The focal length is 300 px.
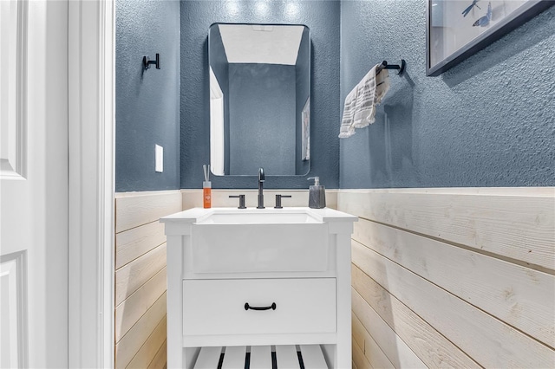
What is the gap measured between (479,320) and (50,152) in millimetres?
1065

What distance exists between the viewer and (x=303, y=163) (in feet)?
5.94

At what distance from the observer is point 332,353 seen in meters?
1.15

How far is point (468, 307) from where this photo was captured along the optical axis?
655mm

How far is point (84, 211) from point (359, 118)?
3.18 feet

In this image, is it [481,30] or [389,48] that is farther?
[389,48]

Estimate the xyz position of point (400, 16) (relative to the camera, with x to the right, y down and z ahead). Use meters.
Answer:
(0.43, -0.58, 1.05)

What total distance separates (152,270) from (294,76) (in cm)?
130

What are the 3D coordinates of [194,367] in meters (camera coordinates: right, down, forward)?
(-0.31, 0.68, 1.13)

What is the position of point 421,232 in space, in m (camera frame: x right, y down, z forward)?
(0.41, 0.14, 0.86)

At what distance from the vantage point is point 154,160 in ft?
4.27

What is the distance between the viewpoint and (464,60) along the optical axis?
27.8 inches

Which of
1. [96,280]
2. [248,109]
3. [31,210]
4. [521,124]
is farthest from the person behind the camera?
[248,109]

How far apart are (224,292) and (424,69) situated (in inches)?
37.6

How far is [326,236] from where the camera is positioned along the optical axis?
3.53ft

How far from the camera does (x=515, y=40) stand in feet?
1.82

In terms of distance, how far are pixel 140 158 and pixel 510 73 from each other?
3.68 ft

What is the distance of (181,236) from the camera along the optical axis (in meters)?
1.04

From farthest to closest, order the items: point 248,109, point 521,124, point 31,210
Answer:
1. point 248,109
2. point 31,210
3. point 521,124

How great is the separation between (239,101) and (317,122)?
1.58 feet

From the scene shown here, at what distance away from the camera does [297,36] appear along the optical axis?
5.90 ft

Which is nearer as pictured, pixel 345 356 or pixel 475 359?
pixel 475 359

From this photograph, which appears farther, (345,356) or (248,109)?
(248,109)
